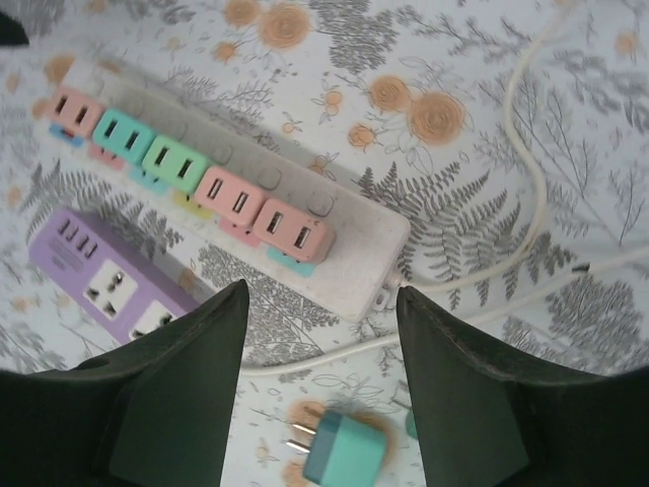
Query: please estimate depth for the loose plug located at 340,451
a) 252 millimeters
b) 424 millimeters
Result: a
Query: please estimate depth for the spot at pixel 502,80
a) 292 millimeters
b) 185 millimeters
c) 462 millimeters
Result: a
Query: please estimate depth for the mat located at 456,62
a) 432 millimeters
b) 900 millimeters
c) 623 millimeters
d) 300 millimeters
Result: d
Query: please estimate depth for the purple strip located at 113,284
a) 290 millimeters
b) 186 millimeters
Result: a
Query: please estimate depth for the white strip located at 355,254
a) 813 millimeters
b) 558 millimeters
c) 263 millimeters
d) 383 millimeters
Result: c
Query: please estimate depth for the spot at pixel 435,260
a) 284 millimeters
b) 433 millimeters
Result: a
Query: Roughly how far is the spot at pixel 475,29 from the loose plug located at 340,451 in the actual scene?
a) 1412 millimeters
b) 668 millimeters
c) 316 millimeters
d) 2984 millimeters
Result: c
